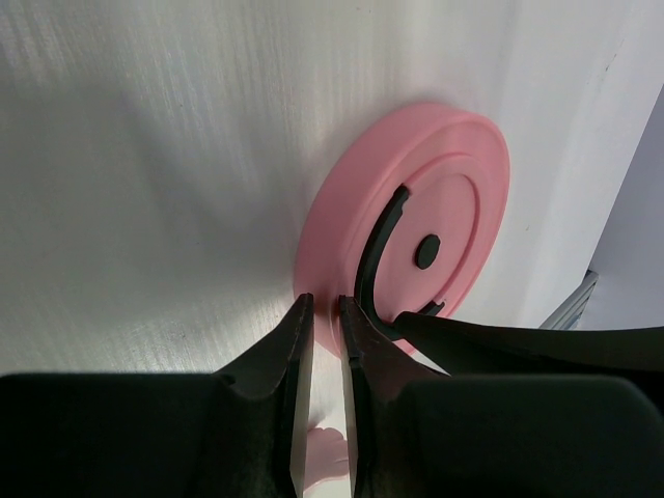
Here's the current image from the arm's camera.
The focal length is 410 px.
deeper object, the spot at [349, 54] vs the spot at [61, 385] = the spot at [349, 54]
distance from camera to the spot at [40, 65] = 7.9 cm
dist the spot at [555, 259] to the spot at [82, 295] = 40.7 cm
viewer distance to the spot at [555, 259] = 39.5 cm
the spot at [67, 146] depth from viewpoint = 8.7 cm
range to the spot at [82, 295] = 10.3 cm
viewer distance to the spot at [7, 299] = 9.2 cm
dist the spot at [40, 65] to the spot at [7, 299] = 5.2 cm
